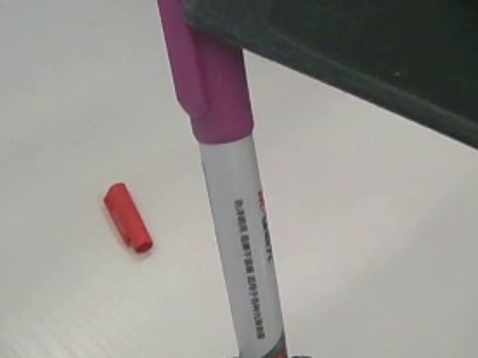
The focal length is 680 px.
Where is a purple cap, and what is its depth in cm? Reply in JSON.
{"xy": [213, 85], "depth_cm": 11.2}
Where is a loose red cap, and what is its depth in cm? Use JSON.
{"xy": [125, 217], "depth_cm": 36.2}
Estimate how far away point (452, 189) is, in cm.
48.2
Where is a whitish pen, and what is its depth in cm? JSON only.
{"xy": [234, 244], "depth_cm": 12.6}
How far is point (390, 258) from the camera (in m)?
0.421
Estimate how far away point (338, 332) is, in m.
0.375
